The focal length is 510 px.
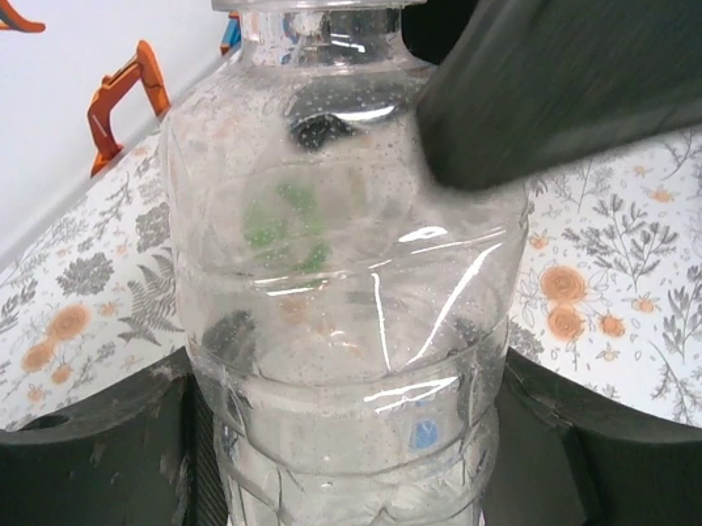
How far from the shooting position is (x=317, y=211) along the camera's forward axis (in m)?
0.070

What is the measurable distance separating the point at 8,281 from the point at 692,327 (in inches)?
26.77

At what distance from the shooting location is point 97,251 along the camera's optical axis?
56.9 centimetres

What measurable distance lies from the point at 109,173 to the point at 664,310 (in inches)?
25.02

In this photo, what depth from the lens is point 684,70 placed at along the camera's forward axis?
0.061 meters

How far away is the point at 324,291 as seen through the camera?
0.230ft

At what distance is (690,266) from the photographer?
468 mm

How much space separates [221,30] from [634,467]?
88.8 cm

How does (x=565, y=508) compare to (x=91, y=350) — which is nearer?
(x=565, y=508)

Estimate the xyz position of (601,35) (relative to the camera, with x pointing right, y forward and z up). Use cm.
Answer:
(2.8, 5.7, 2.5)

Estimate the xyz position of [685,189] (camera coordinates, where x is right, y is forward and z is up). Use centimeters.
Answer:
(34.3, 52.2, 7.6)

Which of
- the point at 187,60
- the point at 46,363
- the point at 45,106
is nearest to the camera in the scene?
the point at 46,363

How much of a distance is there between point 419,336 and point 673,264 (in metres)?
0.492

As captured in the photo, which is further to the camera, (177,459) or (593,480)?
(177,459)

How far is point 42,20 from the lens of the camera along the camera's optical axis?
1.858ft

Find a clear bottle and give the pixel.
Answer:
(342, 276)

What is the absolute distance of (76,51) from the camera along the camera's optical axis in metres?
0.613

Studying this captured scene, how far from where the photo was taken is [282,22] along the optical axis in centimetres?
7.2
